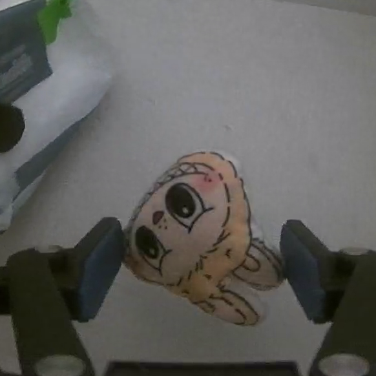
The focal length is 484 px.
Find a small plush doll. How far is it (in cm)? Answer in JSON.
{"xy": [194, 231], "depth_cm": 13.2}
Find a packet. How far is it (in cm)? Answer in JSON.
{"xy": [38, 90], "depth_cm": 18.6}
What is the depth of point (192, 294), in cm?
13.1
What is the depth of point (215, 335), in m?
0.182
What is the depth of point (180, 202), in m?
0.136
